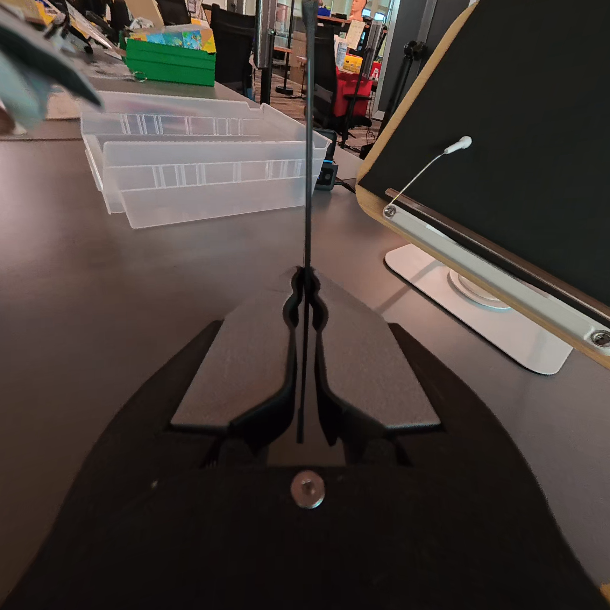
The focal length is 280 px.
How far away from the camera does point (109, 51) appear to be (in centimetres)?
120.8

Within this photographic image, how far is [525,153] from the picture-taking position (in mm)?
235

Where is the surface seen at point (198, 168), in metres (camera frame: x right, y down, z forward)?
(-0.126, -0.162, 0.326)

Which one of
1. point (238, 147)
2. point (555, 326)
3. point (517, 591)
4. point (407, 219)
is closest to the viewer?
point (517, 591)

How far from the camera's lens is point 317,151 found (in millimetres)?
394

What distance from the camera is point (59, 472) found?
0.549 feet

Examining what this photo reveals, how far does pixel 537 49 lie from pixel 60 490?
47.5cm

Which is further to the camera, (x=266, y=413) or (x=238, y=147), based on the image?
(x=238, y=147)

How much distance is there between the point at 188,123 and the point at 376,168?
34.5 centimetres

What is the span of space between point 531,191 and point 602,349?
0.432 ft

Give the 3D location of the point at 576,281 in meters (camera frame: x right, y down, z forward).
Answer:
(0.207, -0.018, 0.213)

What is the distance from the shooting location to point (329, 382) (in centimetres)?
7.5

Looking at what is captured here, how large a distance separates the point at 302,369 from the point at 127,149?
27.8 centimetres

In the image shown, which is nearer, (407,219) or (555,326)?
(555,326)

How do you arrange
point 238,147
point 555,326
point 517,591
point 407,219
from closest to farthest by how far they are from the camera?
1. point 517,591
2. point 555,326
3. point 407,219
4. point 238,147

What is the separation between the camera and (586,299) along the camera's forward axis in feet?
0.682

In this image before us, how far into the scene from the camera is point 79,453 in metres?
0.175

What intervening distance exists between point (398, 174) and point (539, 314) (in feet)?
0.610

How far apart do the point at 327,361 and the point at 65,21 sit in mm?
1633

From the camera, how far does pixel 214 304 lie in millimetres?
278

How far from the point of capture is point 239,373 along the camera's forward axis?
78 mm

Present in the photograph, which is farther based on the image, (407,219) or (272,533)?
(407,219)

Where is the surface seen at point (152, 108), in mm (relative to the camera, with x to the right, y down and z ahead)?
(-234, -302, 421)
